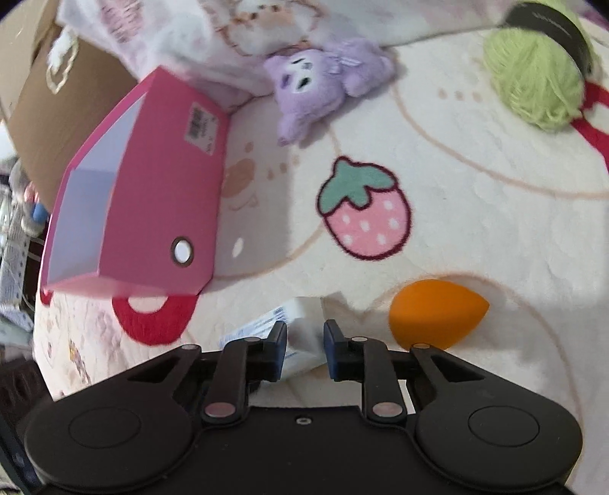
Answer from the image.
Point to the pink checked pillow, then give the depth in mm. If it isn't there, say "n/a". n/a
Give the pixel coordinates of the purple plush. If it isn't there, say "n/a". x=315, y=79
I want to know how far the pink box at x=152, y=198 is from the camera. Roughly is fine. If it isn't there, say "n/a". Its depth is about 195 millimetres.
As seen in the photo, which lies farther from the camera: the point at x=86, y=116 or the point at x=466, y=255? The point at x=86, y=116, it's more distant.
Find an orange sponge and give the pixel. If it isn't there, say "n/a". x=434, y=312
